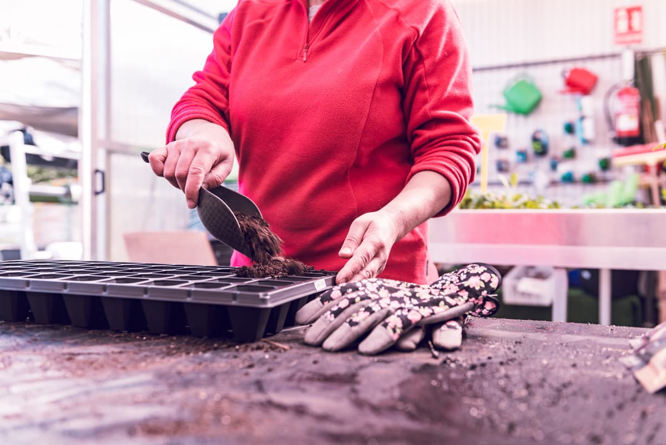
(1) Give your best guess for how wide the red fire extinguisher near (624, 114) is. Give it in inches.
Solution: 7.5 inches
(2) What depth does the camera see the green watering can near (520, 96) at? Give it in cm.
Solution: 428.9 centimetres
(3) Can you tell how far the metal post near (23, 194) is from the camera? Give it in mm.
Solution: 3558 millimetres
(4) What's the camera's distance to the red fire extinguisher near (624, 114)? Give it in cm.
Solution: 379.6 centimetres
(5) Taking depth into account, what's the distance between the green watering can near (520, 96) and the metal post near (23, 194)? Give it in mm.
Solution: 2949 millimetres
